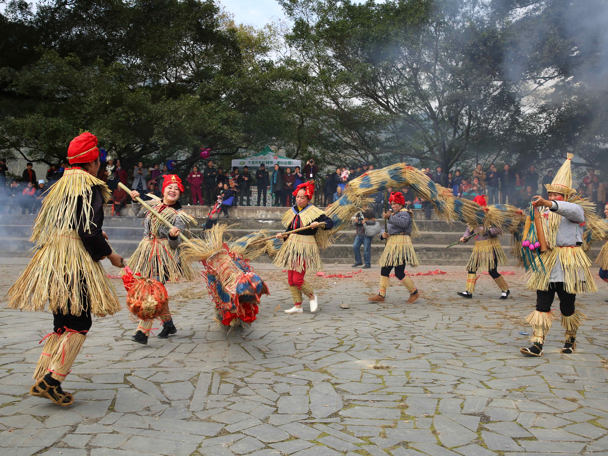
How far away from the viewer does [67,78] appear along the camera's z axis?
15981 mm

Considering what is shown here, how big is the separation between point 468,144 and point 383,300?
13.4 m

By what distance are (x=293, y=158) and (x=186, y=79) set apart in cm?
590

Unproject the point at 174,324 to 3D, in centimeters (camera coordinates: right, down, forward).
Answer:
(-155, 115, 597)

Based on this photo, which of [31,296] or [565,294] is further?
[565,294]

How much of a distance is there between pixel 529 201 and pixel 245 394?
14.3m

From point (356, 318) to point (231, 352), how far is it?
6.98 ft

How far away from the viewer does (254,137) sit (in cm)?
2057

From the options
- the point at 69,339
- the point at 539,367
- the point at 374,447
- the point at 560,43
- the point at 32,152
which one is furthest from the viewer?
the point at 32,152

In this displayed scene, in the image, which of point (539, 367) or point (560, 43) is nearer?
point (539, 367)

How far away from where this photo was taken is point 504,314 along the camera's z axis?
6746mm

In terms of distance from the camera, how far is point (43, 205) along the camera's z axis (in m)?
3.57

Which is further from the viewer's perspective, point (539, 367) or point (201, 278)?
point (201, 278)

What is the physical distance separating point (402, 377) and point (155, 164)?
1592cm

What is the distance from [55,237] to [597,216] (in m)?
6.03

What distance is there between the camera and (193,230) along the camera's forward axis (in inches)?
595

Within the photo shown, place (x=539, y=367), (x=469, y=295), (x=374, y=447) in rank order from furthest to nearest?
(x=469, y=295) > (x=539, y=367) > (x=374, y=447)

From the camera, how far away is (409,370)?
430cm

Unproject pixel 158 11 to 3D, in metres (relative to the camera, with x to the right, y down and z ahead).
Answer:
(-5.62, -8.34, 19.22)

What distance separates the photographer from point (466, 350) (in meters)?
4.94

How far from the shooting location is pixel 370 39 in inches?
759

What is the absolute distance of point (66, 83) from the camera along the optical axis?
52.9 ft

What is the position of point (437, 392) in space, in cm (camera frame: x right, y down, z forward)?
(102, 126, 379)
